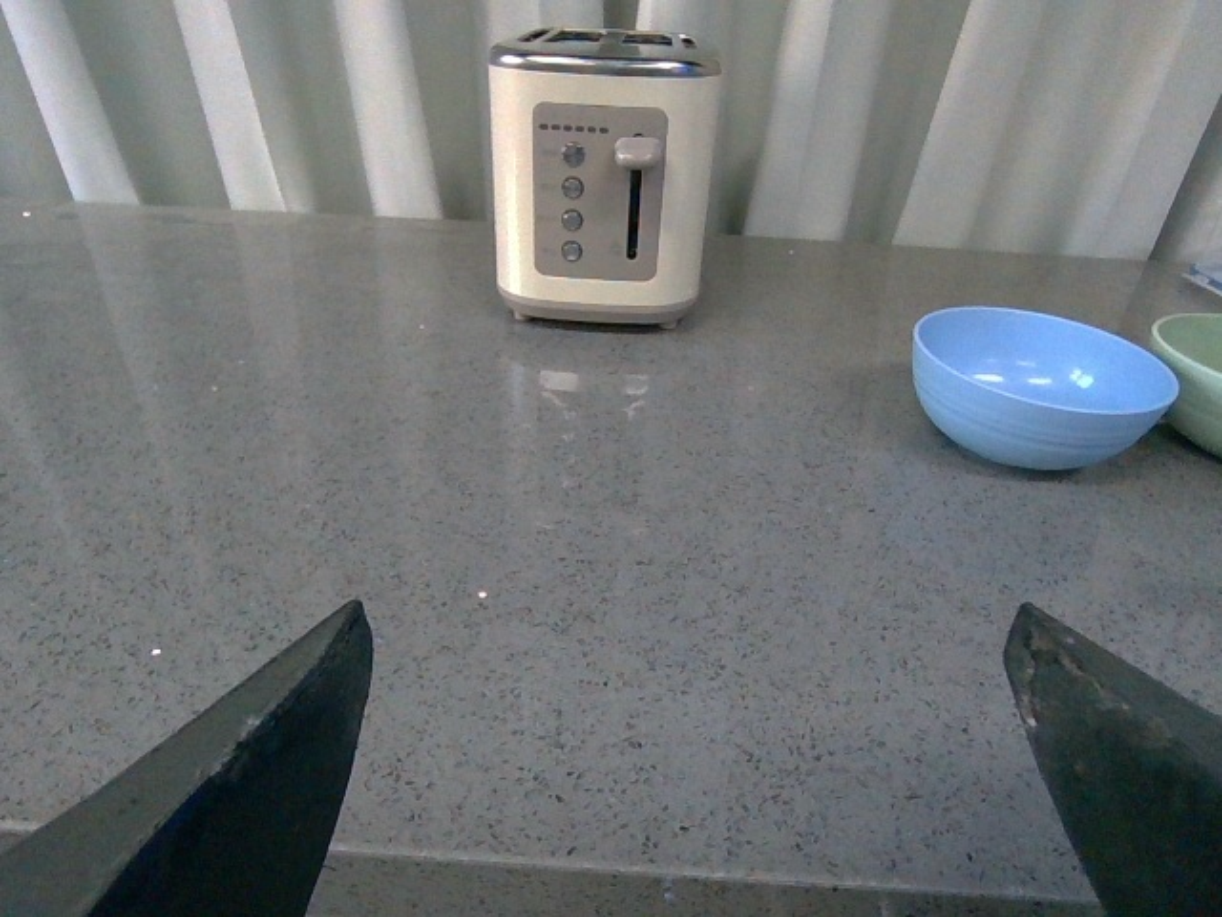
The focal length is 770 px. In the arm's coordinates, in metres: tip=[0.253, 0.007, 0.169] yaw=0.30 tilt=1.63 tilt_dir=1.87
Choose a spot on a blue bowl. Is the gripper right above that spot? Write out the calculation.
Blue bowl: pixel (1079, 415)
Going straight down, the gripper lands: below the picture
Error right in the picture ≈ 0.214 m
Error up in the picture ≈ 0.248 m
Picture right, in the arm's axes = (cos(yaw), sin(yaw)) = (cos(0.30), sin(0.30)) = (0.955, 0.296)
Picture up, in the arm's axes = (-sin(yaw), cos(yaw)) = (-0.296, 0.955)
Move = error right · picture right + error up · picture up = 0.214 · (0.955, 0.296) + 0.248 · (-0.296, 0.955) = (0.131, 0.300) m
New position = tip + move = (0.253, 0.007) + (0.131, 0.300) = (0.384, 0.307) m
Distance to move = √(0.131² + 0.300²) = 0.327 m
Lined up (within 0.02 m)? 0.327 ≥ 0.02, so no
